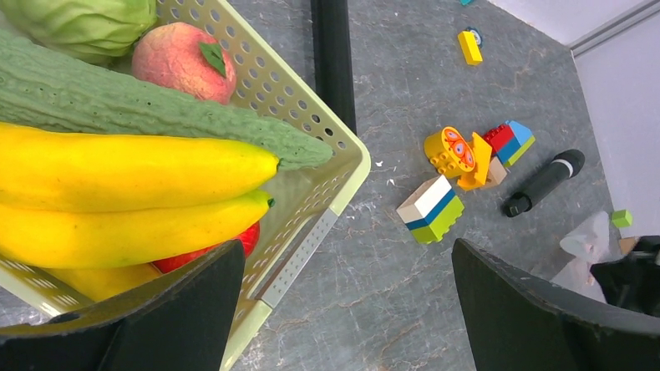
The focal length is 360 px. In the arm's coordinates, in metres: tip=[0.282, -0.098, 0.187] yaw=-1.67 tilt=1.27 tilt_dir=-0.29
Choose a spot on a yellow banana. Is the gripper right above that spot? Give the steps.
Yellow banana: at (59, 171)
Where the gripper would land: (265, 275)
Offset right in the image ~ -0.108 m
Offset up in the image ~ 0.031 m
Image right, in the arm's axes = (cos(yaw), sin(yaw)) = (cos(-1.67), sin(-1.67)) = (-0.099, -0.995)
Image up, in the arm's axes = (-sin(yaw), cos(yaw)) = (0.995, -0.099)
Move = offset right * image right + offset up * image up = -0.108 * (-0.099, -0.995) + 0.031 * (0.995, -0.099) = (0.042, 0.104) m
New position = tip + move = (0.282, -0.098) + (0.042, 0.104) = (0.324, 0.006) m
Distance to move = sqrt(0.042**2 + 0.104**2) = 0.112 m
Lined up (within 0.02 m)? 0.112 >= 0.02, so no
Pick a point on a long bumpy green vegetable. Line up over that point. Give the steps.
Long bumpy green vegetable: at (59, 95)
Where the gripper would land: (265, 275)
Offset right in the image ~ -0.119 m
Offset up in the image ~ 0.078 m
Image right, in the arm's axes = (cos(yaw), sin(yaw)) = (cos(-1.67), sin(-1.67)) = (-0.099, -0.995)
Image up, in the arm's axes = (-sin(yaw), cos(yaw)) = (0.995, -0.099)
Move = offset right * image right + offset up * image up = -0.119 * (-0.099, -0.995) + 0.078 * (0.995, -0.099) = (0.089, 0.111) m
New position = tip + move = (0.282, -0.098) + (0.089, 0.111) = (0.371, 0.013) m
Distance to move = sqrt(0.089**2 + 0.111**2) = 0.142 m
Lined up to begin with (within 0.02 m)? 0.142 >= 0.02, so no
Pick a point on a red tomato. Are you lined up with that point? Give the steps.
Red tomato: at (251, 240)
Where the gripper would land: (265, 275)
Offset right in the image ~ -0.007 m
Offset up in the image ~ 0.024 m
Image right, in the arm's axes = (cos(yaw), sin(yaw)) = (cos(-1.67), sin(-1.67)) = (-0.099, -0.995)
Image up, in the arm's axes = (-sin(yaw), cos(yaw)) = (0.995, -0.099)
Move = offset right * image right + offset up * image up = -0.007 * (-0.099, -0.995) + 0.024 * (0.995, -0.099) = (0.025, 0.005) m
New position = tip + move = (0.282, -0.098) + (0.025, 0.005) = (0.307, -0.093) m
Distance to move = sqrt(0.025**2 + 0.005**2) = 0.025 m
Lined up (within 0.02 m)? 0.025 >= 0.02, so no
